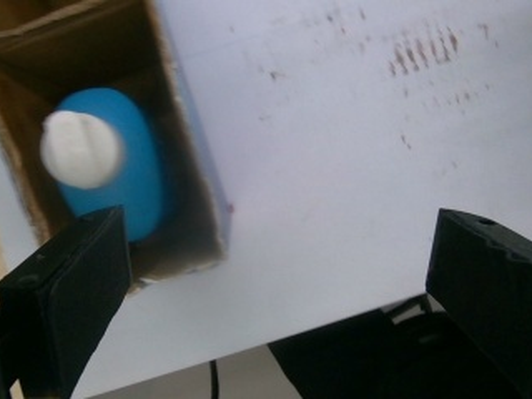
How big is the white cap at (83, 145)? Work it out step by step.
Actual size ≈ 3.1 cm
Edges: (77, 186), (88, 115)
Size in the image = √((88 - 77)² + (186 - 115)²) = 72 px
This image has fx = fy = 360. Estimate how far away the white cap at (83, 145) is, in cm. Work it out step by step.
Depth = focal length · actual size / size in the image = 360 · 3.1 / 72 = 15.5 cm
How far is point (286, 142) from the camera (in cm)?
35.7
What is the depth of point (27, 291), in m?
0.061
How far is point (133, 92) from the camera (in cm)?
34.1
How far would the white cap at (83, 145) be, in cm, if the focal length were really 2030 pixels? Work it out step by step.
Depth = focal length · actual size / size in the image = 2030 · 3.1 / 72 = 87.4 cm
